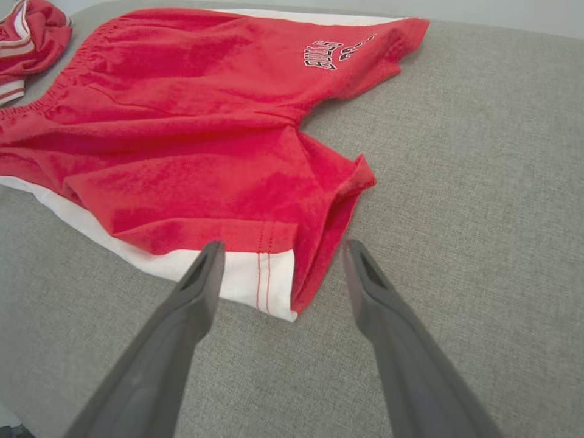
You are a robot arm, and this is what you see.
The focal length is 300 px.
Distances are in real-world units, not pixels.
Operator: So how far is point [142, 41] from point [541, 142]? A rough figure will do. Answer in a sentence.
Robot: I'd say 310 mm.
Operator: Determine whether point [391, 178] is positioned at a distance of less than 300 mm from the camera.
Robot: yes
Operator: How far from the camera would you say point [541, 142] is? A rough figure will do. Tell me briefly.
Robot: Depth: 185 mm.
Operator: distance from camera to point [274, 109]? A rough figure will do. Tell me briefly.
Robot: 203 mm.
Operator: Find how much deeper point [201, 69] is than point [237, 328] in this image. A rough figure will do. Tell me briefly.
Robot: Around 97 mm deeper.
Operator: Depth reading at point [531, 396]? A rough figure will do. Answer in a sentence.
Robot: It's roughly 127 mm from the lens.
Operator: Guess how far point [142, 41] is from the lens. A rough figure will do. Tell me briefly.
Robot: Roughly 248 mm from the viewpoint.
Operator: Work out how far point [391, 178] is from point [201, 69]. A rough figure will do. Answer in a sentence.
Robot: That's roughly 191 mm.
